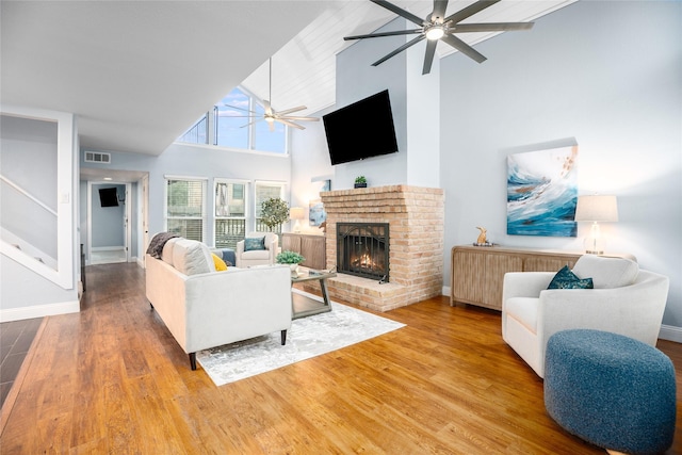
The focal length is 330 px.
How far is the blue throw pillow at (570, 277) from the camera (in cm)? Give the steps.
Edges: (548, 285), (593, 285)
True size ≈ 36.2 cm
Size in the image = 593 - 548 = 45 px
Distance from the camera = focal length × true size / size in the image = 330 × 36.2 / 45 = 265.5 cm
